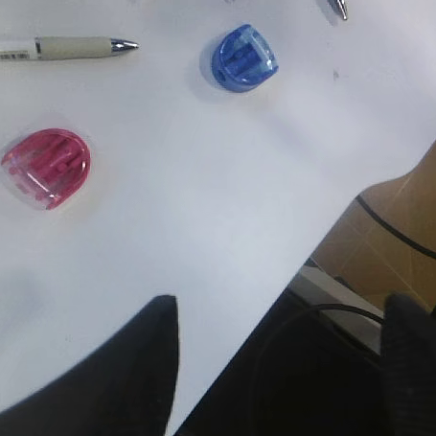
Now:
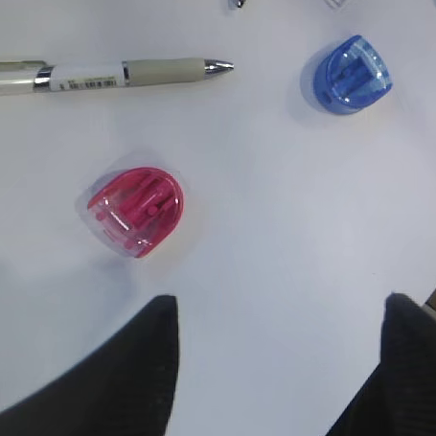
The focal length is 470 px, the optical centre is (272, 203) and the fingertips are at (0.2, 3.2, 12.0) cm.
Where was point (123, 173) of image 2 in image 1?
[34, 134]
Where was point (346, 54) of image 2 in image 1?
[238, 39]
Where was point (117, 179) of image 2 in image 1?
[28, 139]
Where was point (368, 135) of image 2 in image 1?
[259, 110]
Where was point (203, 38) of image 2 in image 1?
[111, 20]
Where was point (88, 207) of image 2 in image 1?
[1, 163]
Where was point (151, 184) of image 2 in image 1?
[61, 144]
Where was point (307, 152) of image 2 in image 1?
[204, 123]
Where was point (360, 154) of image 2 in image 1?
[252, 126]
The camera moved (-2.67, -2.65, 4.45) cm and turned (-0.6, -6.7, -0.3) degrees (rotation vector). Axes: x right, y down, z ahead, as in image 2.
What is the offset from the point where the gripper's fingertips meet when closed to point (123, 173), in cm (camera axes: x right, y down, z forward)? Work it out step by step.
Match in image 1: (34, 134)
Lens distortion: small
Corrected for the turn = (34, 134) rotated by (0.6, 6.7, 0.3) degrees = (100, 131)
Parallax in y = 131 - 173 = -42 px
Pixels from centre = 131 - 203 = -72 px
Depth = (focal length × move down - pixels from centre × move ahead) / parallax = (470 × (-2.65) - (-72) × 4.45) / (-42) = (-1245.5 - (-320.4)) / (-42) = -925.1 / (-42) = 22.0 cm
Right of the camera = (x - centre x) × depth / focal length = (123 - 272) × 22.0 / 470 = -7.0 cm
Down from the camera = (y - centre y) × depth / focal length = (173 - 203) × 22.0 / 470 = -1.4 cm
From the fingertips = (right, down, depth) - fingertips = (-7.0, -1.4, 22.0) - (0.2, 3.2, 12.0) = (-7.2, -4.6, 10.0) cm
Between the fingers? no
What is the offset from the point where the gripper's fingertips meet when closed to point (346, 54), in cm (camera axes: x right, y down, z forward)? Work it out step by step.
Match in image 1: (238, 39)
Lens distortion: small
Corrected for the turn = (238, 39) rotated by (0.6, 6.7, 0.3) degrees = (294, 34)
Parallax in x = 294 - 346 = -52 px
Pixels from centre = 294 - 272 = 22 px
Depth = (focal length × move right - pixels from centre × move ahead) / parallax = (470 × (-2.67) - 22 × 4.45) / (-52) = (-1254.9 - 97.9) / (-52) = -1352.8 / (-52) = 26.0 cm
Right of the camera = (x - centre x) × depth / focal length = (346 - 272) × 26.0 / 470 = 4.1 cm
Down from the camera = (y - centre y) × depth / focal length = (54 - 203) × 26.0 / 470 = -8.2 cm
From the fingertips = (right, down, depth) - fingertips = (4.1, -8.2, 26.0) - (0.2, 3.2, 12.0) = (3.9, -11.4, 14.0) cm
Between the fingers? no
